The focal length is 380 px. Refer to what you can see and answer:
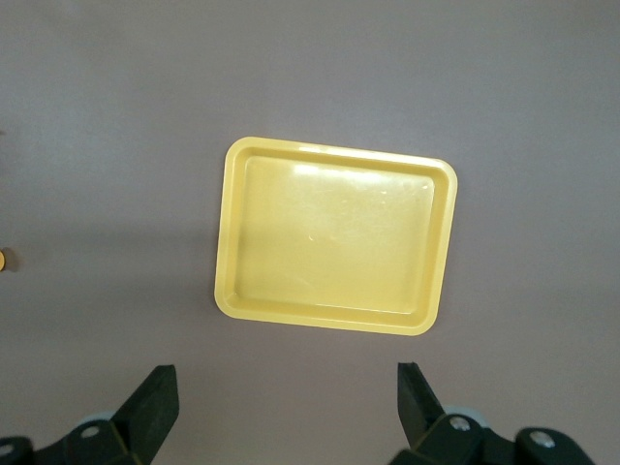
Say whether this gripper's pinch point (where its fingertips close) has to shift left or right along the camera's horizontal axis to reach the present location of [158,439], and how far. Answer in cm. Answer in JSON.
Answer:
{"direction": "left", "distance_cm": 4.4}

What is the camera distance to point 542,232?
1.879ft

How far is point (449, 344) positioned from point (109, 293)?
0.54 m

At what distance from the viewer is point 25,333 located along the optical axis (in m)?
0.58

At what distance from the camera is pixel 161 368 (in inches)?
5.75

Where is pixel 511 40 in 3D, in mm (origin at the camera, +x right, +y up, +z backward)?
(288, 279, -535)

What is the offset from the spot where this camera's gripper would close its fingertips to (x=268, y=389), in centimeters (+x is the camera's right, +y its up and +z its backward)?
(-5.9, -19.1, -43.7)

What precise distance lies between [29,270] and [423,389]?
25.55 inches

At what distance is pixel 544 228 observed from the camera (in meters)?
0.57

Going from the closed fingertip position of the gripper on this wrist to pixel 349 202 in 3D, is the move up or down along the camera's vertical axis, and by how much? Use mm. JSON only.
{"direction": "up", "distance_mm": 106}

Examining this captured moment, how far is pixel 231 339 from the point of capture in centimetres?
58.9

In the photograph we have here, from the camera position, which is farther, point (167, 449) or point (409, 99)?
point (167, 449)

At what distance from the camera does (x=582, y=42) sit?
53.6 cm

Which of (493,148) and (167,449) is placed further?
(167,449)

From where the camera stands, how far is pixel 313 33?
0.53m

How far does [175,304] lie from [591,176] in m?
0.67

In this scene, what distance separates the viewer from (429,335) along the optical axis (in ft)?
1.94

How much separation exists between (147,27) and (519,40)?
1.748 ft

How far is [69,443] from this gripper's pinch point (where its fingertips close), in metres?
0.08

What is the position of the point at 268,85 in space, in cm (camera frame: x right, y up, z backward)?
(-6.3, 21.4, -53.9)

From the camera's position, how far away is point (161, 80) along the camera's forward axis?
1.760 feet

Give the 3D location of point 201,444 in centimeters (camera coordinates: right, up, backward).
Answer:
(-18.3, -34.6, -61.1)

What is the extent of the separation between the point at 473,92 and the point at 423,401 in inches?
21.17

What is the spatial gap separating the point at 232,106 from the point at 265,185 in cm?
12.4
